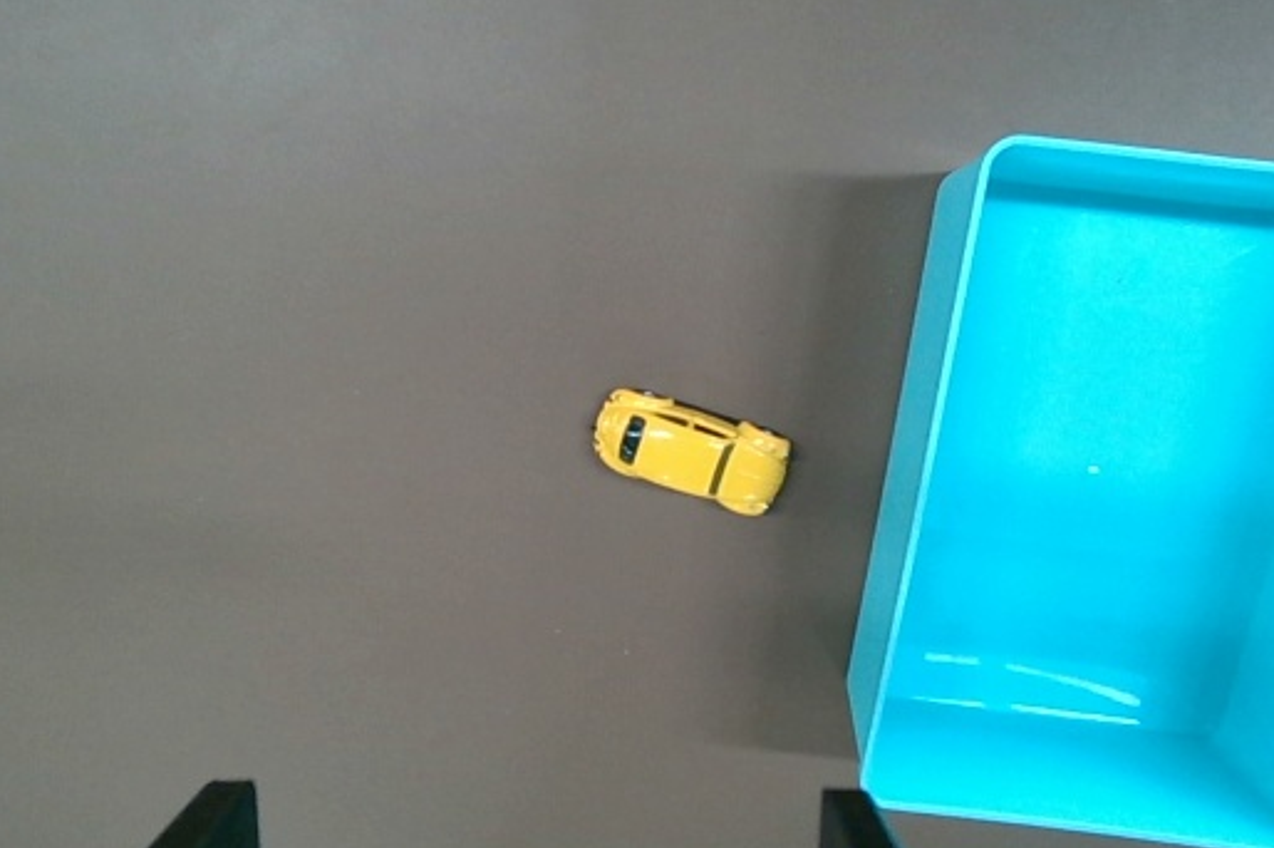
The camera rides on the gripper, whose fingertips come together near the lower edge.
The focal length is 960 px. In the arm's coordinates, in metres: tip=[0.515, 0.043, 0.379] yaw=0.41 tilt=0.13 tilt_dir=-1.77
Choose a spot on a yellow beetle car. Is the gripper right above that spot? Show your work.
Yellow beetle car: at (650, 437)
Where the gripper would land: (632, 426)
Error right in the picture ≈ 0.010 m
Error up in the picture ≈ -0.004 m
Picture right, in the arm's axes = (cos(yaw), sin(yaw)) = (cos(0.41), sin(0.41)) = (0.917, 0.399)
Picture up, in the arm's axes = (-sin(yaw), cos(yaw)) = (-0.399, 0.917)
Move = error right × picture right + error up × picture up = 0.010 × (0.917, 0.399) + (-0.004) × (-0.399, 0.917) = (0.011, 0.000) m
Goal = tip + move = (0.515, 0.043) + (0.011, 0.000) = (0.526, 0.043) m
Length of the move = √(0.011² + 0.000²) = 0.011 m
Lined up (within 0.02 m)? 0.011 < 0.02, so yes
